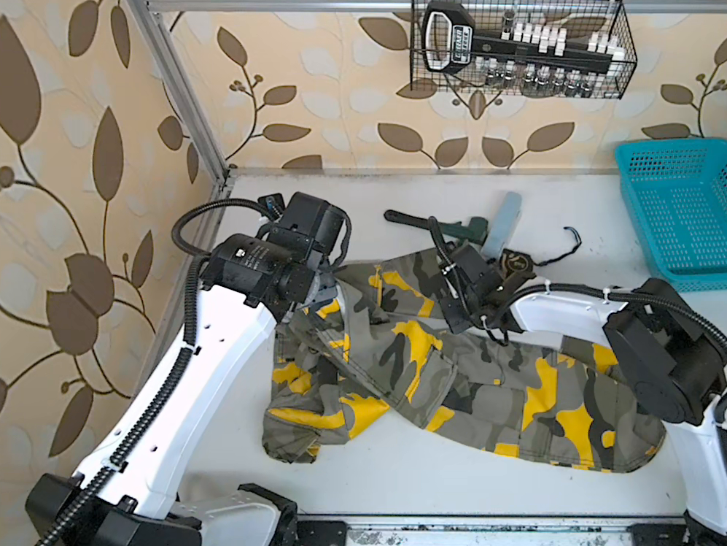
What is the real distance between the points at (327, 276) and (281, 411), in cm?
27.3
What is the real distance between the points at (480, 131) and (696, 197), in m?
0.499
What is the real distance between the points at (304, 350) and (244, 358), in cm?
40.7
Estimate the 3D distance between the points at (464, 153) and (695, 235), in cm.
52.6
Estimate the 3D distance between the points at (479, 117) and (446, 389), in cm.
57.9
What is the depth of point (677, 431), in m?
0.579
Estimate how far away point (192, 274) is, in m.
0.483
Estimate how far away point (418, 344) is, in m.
0.870
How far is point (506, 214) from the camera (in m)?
1.109
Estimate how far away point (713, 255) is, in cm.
108.0
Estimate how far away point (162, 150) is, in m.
1.055
